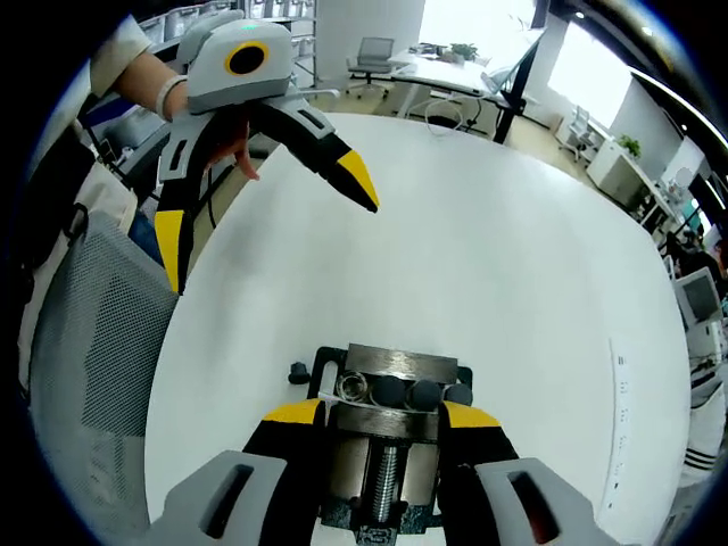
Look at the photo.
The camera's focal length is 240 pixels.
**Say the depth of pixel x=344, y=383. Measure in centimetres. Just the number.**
13.6

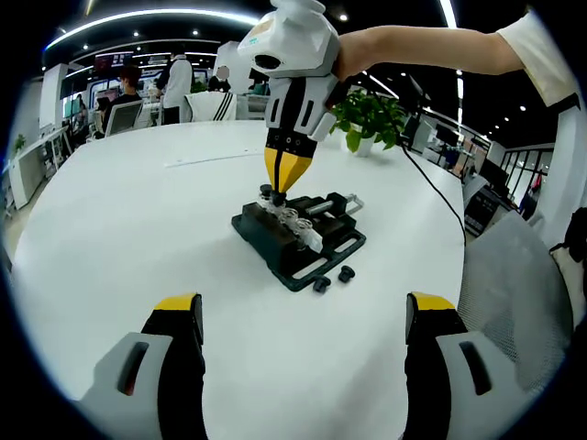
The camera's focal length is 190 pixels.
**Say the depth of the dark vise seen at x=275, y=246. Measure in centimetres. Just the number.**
19.3

